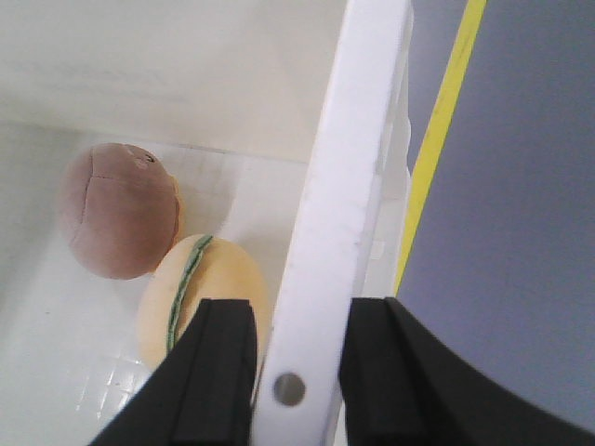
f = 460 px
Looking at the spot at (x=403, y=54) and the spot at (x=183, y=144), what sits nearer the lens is the spot at (x=403, y=54).
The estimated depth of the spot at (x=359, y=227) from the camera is 3.9 in.
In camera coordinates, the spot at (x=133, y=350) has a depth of 13.1 in.
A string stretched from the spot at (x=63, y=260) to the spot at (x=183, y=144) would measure 5.2 in.
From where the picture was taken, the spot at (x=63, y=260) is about 14.6 in away.
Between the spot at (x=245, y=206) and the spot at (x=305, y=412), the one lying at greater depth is the spot at (x=245, y=206).
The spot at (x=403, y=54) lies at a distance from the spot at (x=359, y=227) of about 1.9 in.
